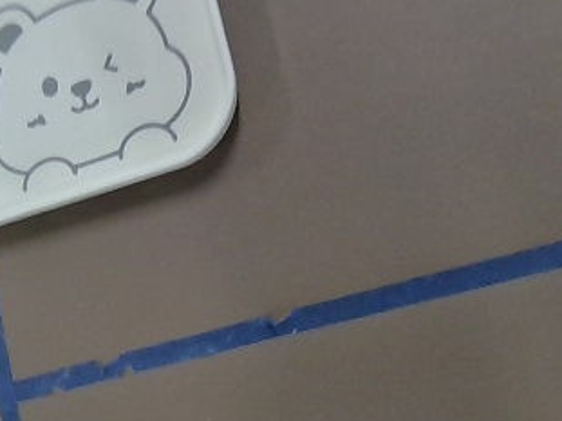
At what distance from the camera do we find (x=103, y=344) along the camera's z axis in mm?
363

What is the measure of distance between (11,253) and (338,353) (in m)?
0.157

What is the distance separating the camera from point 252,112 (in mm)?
359

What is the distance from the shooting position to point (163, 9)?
1.217ft

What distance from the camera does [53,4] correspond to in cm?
38.5

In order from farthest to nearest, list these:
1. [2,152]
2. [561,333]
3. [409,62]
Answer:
[2,152]
[409,62]
[561,333]

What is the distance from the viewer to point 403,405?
332 mm

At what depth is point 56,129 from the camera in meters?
0.377

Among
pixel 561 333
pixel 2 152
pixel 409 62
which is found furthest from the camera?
pixel 2 152

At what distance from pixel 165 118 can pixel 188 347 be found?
0.330ft

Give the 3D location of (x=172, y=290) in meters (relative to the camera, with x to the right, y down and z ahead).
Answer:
(-0.047, 0.034, 0.358)

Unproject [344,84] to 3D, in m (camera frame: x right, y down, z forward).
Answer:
(0.026, -0.052, 0.351)

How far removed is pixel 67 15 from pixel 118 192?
0.088 m

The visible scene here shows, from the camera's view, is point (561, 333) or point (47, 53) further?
point (47, 53)

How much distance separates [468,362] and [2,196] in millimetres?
218

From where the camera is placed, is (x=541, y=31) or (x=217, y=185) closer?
(x=541, y=31)

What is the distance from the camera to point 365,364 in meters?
0.336

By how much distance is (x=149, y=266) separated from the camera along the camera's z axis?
362 mm

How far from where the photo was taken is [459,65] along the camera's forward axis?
341mm

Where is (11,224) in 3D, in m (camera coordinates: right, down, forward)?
(-0.126, 0.007, 0.380)

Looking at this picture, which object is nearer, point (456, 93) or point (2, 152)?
point (456, 93)

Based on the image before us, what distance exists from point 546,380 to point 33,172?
0.234 m

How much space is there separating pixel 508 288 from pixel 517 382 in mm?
35
